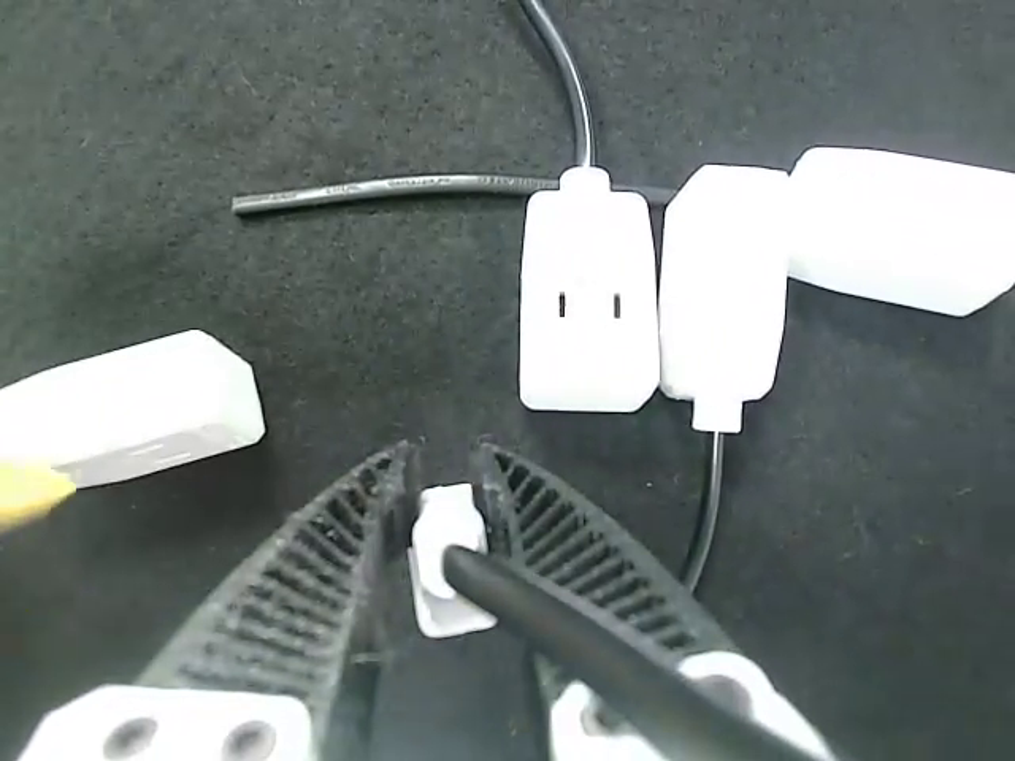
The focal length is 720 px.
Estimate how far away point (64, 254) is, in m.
0.18
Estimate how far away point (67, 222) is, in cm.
18.2
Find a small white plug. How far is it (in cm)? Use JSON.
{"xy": [590, 317], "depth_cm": 15.5}
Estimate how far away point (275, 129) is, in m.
0.19
